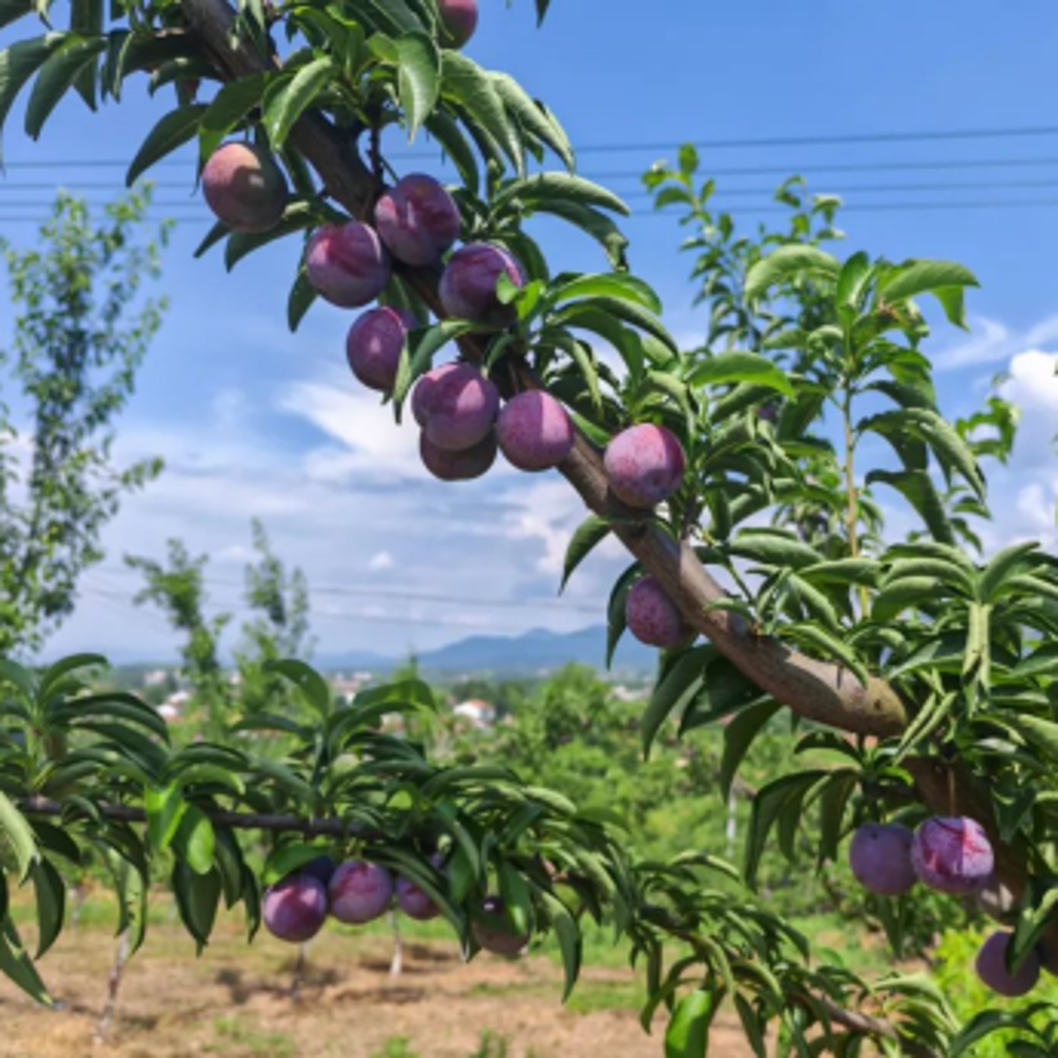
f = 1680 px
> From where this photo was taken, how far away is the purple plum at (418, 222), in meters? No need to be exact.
~0.87 m
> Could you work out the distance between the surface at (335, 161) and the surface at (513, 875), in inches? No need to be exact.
~17 in
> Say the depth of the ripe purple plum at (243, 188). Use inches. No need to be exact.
~34 in
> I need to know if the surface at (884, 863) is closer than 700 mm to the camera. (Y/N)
N
